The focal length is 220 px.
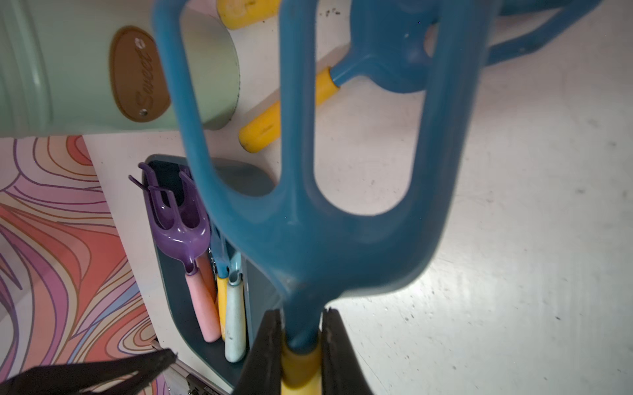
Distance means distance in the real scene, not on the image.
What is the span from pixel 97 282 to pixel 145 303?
0.403 ft

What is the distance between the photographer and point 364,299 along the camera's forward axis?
0.205 meters

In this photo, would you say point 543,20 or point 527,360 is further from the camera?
point 527,360

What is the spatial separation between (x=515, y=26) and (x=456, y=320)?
6.88 inches

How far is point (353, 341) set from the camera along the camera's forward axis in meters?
0.225

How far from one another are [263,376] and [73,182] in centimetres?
73.8

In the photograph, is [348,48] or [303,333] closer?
[303,333]

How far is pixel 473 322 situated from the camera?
0.159 meters

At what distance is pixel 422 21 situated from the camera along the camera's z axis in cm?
12.0

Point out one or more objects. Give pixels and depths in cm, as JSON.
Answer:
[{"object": "yellow handle", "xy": [301, 375], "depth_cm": 8.1}]

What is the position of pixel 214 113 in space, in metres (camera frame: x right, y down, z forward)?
(-0.091, -0.077, 0.218)

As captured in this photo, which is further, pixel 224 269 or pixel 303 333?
pixel 224 269

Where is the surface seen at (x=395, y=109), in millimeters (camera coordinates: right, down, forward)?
(61, -57, 152)

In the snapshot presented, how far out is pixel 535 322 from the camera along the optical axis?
0.139 m

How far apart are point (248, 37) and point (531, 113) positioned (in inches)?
8.46

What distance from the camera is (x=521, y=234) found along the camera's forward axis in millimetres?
132

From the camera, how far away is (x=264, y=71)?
20.2 cm

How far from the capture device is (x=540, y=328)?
5.46 inches
